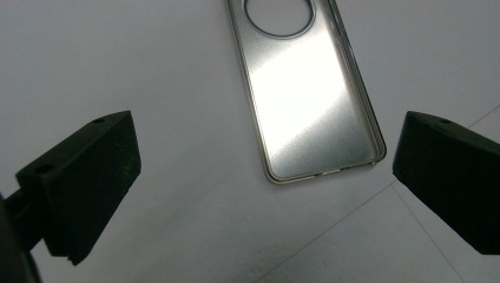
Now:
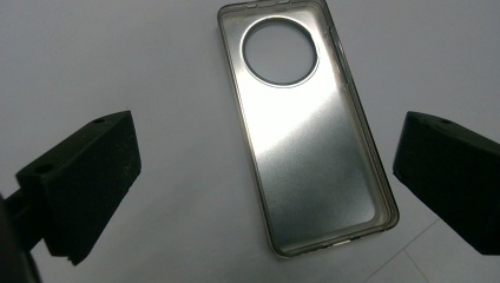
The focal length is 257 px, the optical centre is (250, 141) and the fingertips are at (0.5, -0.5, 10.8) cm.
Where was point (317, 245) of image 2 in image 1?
[310, 174]
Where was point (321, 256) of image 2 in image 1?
[313, 186]
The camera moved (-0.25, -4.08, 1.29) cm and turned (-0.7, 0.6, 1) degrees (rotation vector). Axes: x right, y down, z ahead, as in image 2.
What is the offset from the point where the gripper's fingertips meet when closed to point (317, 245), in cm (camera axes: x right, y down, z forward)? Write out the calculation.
Same point in image 1: (310, 174)
Lens distortion: small
Without the rotation = (310, 174) rotated by (0.7, -0.6, -1) degrees = (308, 170)
Shift in y = 170 - 245 = -75 px
Pixels from centre = 170 - 141 = 29 px
Depth = (focal length × move down - pixels from centre × move ahead) / shift = (257 × (-4.08) - 29 × 1.29) / (-75) = (-1048.56 - 37.41) / (-75) = -1085.97 / (-75) = 14.5 cm
Right of the camera = (x - centre x) × depth / focal length = (317 - 250) × 14.5 / 257 = 3.8 cm
Down from the camera = (y - centre y) × depth / focal length = (245 - 141) × 14.5 / 257 = 5.9 cm
From the fingertips = (right, down, depth) - fingertips = (3.8, 5.9, 14.5) - (0.5, -0.5, 10.8) = (3.3, 6.4, 3.7) cm
Would closing now pinch that exact spot? no
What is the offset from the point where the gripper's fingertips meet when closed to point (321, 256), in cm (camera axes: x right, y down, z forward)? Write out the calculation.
Same point in image 1: (313, 186)
Lens distortion: small
Without the rotation = (313, 186) rotated by (0.7, -0.6, -1) degrees = (311, 182)
Shift in y = 182 - 256 = -74 px
Pixels from centre = 182 - 141 = 41 px
Depth = (focal length × move down - pixels from centre × move ahead) / shift = (257 × (-4.08) - 41 × 1.29) / (-74) = (-1048.56 - 52.89) / (-74) = -1101.45 / (-74) = 14.9 cm
Right of the camera = (x - centre x) × depth / focal length = (321 - 250) × 14.9 / 257 = 4.1 cm
Down from the camera = (y - centre y) × depth / focal length = (256 - 141) × 14.9 / 257 = 6.7 cm
From the fingertips = (right, down, depth) - fingertips = (4.1, 6.7, 14.9) - (0.5, -0.5, 10.8) = (3.6, 7.2, 4.1) cm
Would closing now pinch that exact spot? no
